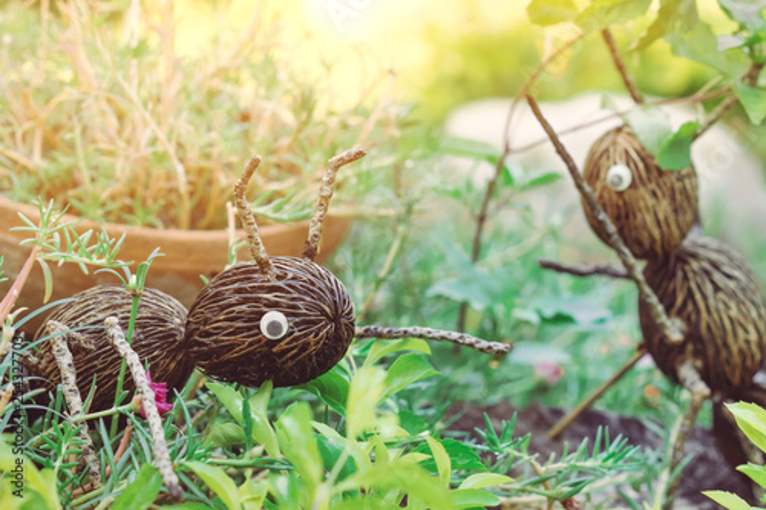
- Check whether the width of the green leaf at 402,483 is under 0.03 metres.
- Yes
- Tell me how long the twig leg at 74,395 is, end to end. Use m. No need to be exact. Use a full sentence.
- At full length, the twig leg at 74,395 measures close to 0.08 metres.
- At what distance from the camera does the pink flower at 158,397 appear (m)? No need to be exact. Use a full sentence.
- The z-distance from the camera to the pink flower at 158,397 is 0.51 metres.
